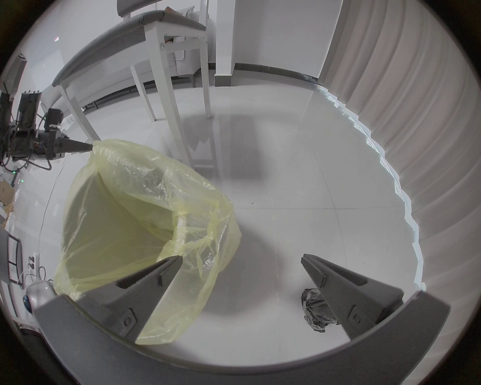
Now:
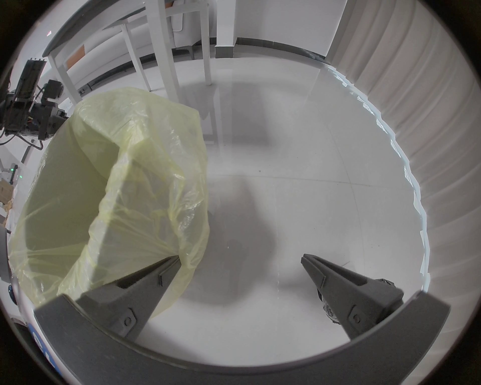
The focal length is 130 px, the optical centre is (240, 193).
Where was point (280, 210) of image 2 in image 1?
[270, 237]
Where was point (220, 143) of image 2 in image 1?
[220, 178]
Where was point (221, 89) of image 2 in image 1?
[221, 122]
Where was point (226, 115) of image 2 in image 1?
[224, 150]
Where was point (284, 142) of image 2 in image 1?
[275, 175]
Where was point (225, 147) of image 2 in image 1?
[223, 182]
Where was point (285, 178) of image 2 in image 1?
[274, 209]
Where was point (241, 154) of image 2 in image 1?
[237, 188]
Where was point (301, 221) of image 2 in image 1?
[287, 246]
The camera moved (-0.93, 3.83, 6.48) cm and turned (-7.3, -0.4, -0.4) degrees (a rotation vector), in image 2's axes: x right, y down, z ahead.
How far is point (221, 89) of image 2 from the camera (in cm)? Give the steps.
In image 1: (221, 122)
Lens distortion: too large to triangulate
Depth: about 48.1 cm
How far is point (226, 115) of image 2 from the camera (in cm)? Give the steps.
In image 1: (224, 150)
Lens distortion: too large to triangulate
Depth: about 40.7 cm
